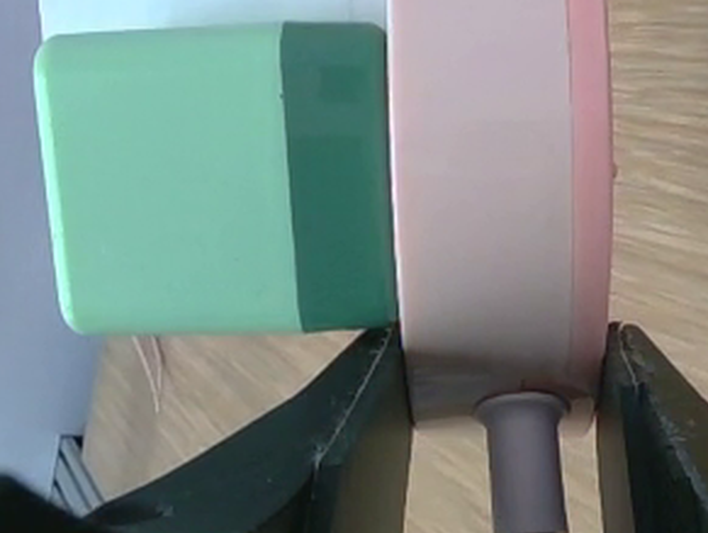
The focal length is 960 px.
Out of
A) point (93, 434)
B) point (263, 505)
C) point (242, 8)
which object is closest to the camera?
point (263, 505)

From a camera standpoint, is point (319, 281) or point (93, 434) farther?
point (93, 434)

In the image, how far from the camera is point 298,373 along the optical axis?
53.8 cm

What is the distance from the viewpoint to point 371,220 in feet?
0.41

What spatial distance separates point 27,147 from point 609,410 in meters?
0.85

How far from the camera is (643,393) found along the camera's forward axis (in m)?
0.10

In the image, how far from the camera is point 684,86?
30.0cm

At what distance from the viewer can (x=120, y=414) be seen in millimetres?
824

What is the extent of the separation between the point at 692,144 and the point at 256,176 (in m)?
0.21

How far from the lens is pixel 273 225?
125mm

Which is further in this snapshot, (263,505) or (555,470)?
(555,470)

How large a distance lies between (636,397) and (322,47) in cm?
5.8

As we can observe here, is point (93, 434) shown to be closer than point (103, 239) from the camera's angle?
No

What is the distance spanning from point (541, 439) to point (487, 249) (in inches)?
1.11

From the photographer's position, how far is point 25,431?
96.5 centimetres

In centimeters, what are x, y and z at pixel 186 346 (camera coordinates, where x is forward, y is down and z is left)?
(70.4, 5.6, 11.5)

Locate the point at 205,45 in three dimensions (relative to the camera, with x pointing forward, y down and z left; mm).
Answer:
(124, -28, 18)

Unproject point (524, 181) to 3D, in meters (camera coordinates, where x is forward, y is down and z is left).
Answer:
(0.116, -0.011, -0.021)

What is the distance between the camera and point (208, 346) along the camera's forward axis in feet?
2.18

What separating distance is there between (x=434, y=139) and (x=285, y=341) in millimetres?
445

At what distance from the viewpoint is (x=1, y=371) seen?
94.2cm

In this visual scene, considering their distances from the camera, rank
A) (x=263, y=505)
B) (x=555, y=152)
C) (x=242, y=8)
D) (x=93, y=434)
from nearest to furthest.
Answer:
(x=263, y=505)
(x=555, y=152)
(x=242, y=8)
(x=93, y=434)

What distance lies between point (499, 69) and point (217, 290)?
0.151ft
